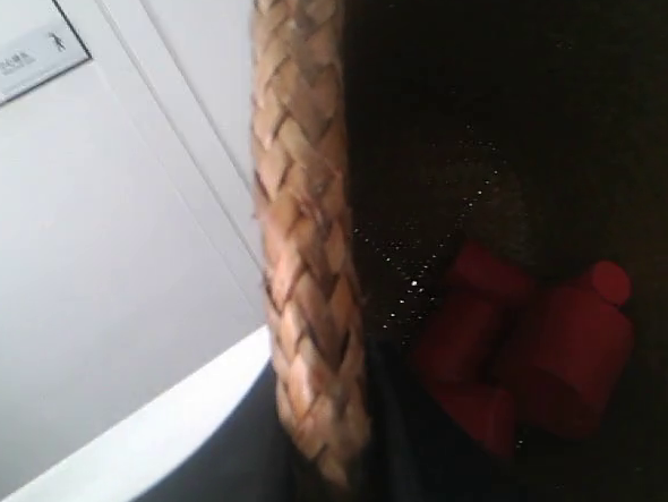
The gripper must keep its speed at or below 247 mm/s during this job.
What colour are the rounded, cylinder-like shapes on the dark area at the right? They are red.
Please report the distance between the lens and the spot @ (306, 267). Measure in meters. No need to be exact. 0.07
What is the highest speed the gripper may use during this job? The highest allowed speed is 247 mm/s.
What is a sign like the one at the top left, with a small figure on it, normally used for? It is normally used to give people information or directions.
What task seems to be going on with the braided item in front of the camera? The gripper seems to be holding or handling the braided item, though the exact task isn't clear.
